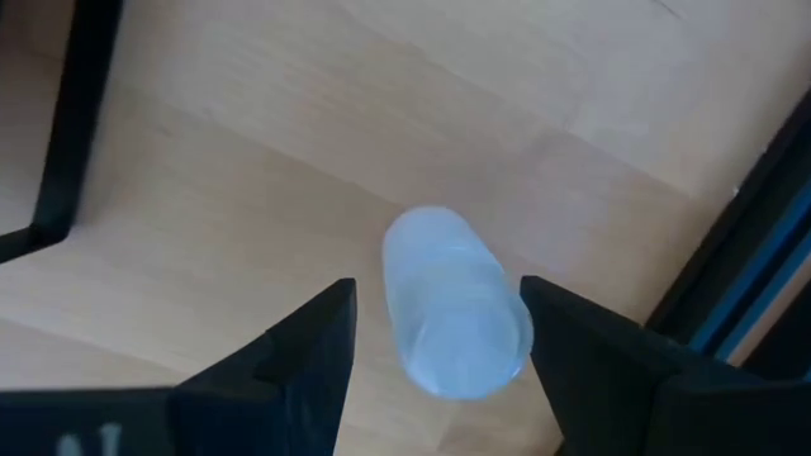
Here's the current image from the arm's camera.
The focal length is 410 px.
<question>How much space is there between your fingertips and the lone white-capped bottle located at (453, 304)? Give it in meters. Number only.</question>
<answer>0.017</answer>
